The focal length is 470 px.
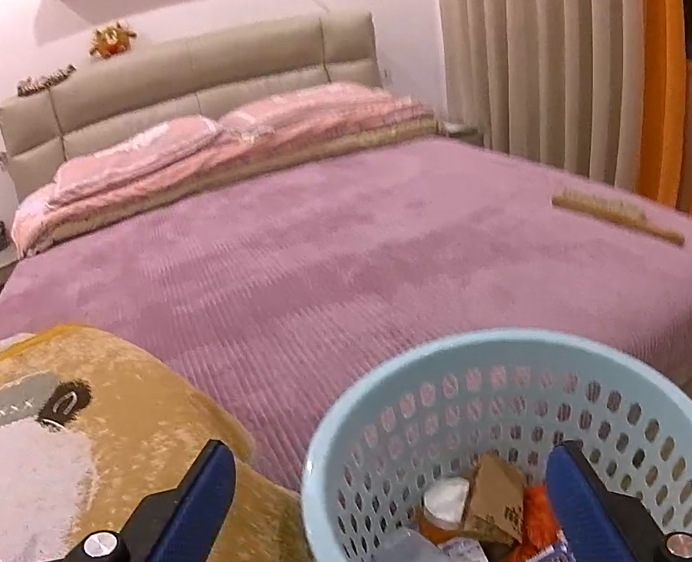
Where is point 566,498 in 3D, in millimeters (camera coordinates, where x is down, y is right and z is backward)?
(52, 52, -95)

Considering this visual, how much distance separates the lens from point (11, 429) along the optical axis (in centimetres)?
30.1

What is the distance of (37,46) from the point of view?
1.734 metres

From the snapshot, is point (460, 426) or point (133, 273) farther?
point (133, 273)

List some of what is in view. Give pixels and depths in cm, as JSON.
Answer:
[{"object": "purple cover", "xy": [358, 262], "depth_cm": 91.1}, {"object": "wooden brush", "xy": [618, 216], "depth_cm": 94.0}, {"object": "light blue perforated basket", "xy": [519, 400], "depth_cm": 36.9}]

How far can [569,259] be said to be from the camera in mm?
806

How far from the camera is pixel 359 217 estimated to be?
1.136m

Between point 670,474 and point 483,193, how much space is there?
3.326 ft

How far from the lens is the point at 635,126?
4.947ft

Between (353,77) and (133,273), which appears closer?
(133,273)

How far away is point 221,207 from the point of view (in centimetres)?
140.3

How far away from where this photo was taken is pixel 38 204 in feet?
4.832

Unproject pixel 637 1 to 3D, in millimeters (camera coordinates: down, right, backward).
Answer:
(-1089, 1029, -1278)

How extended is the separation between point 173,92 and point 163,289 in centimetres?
143.2

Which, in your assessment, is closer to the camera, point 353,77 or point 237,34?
point 237,34

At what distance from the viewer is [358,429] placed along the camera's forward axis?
0.311m

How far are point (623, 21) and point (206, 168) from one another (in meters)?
1.637

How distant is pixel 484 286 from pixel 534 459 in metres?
0.404
